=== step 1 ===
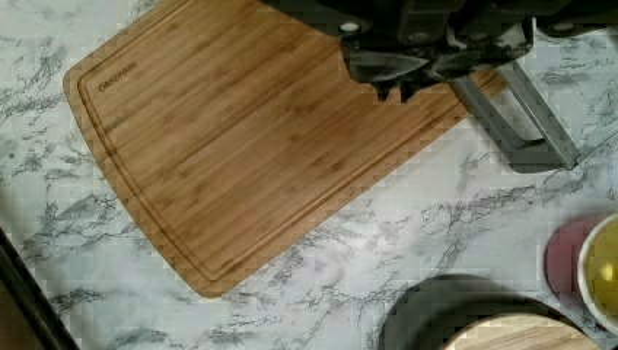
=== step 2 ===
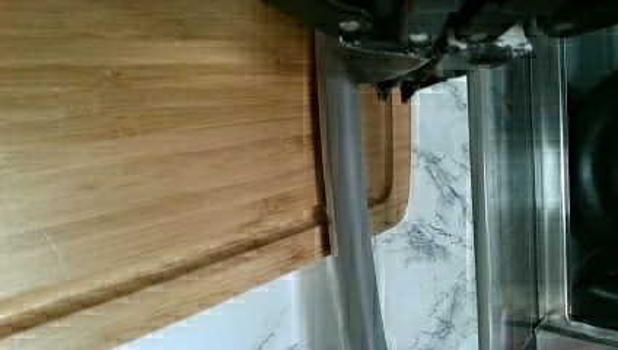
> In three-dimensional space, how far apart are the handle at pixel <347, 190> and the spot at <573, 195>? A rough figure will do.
235 mm
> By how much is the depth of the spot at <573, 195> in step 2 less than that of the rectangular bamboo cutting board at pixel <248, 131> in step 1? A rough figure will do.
137 mm
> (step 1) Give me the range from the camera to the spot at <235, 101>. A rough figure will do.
478 mm
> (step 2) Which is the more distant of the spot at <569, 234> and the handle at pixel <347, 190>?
the spot at <569, 234>
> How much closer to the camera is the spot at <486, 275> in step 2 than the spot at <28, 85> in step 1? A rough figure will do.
184 mm
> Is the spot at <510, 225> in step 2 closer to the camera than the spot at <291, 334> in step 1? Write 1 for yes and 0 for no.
1
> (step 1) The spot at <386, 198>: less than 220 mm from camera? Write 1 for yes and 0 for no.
0
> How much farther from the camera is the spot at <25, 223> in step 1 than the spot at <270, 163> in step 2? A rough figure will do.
316 mm
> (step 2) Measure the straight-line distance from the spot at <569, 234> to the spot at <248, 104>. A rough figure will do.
252 mm
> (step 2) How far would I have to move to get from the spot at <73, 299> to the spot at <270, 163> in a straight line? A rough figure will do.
80 mm
